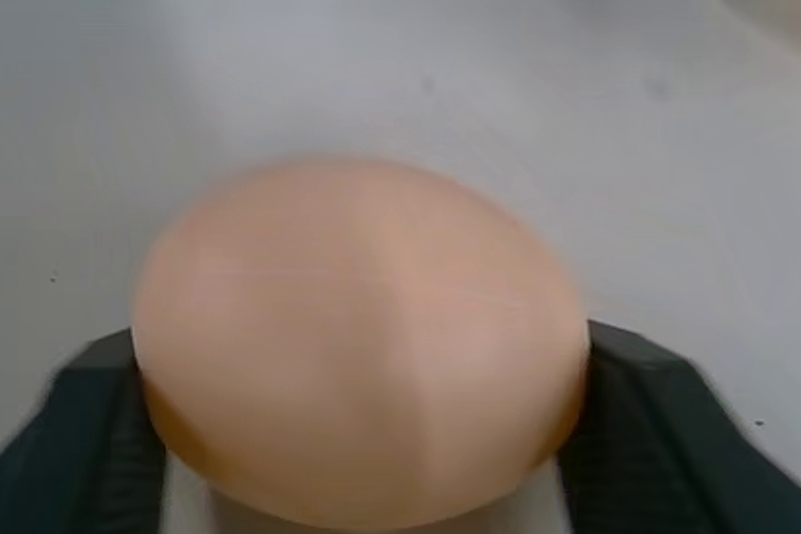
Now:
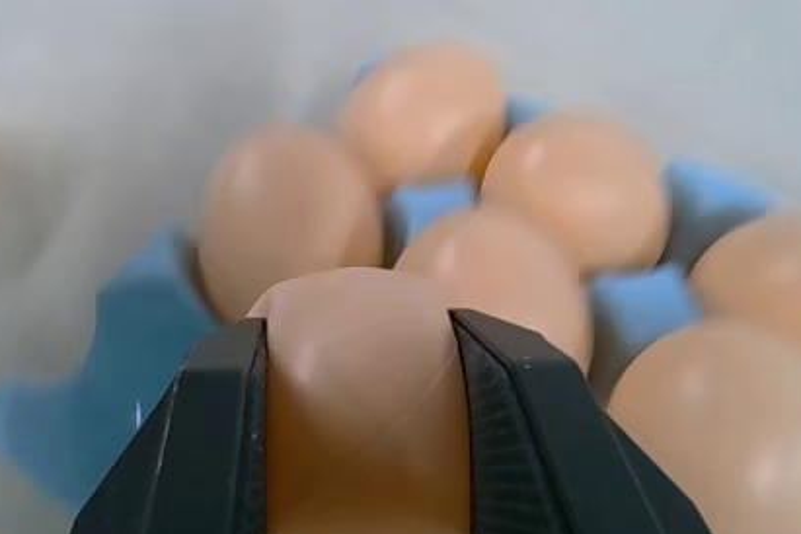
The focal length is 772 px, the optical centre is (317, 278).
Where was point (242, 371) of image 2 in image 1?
on the gripper
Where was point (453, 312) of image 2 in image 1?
on the gripper
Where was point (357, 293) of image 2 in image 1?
moved
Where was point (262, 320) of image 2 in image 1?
on the gripper
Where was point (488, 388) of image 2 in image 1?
on the gripper
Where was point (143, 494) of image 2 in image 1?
on the gripper
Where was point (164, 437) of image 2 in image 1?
on the gripper
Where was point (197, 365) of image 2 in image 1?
on the gripper
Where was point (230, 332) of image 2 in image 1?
on the gripper
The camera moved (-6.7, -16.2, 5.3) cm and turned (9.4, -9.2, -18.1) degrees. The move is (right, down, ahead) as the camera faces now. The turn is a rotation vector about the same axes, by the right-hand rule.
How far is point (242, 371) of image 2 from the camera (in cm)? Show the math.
Match in image 1: it moves with the camera, so can't triangulate
Estimated depth ≈ 7.6 cm
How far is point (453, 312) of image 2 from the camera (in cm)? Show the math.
Match in image 1: it moves with the camera, so can't triangulate
Estimated depth ≈ 9.7 cm
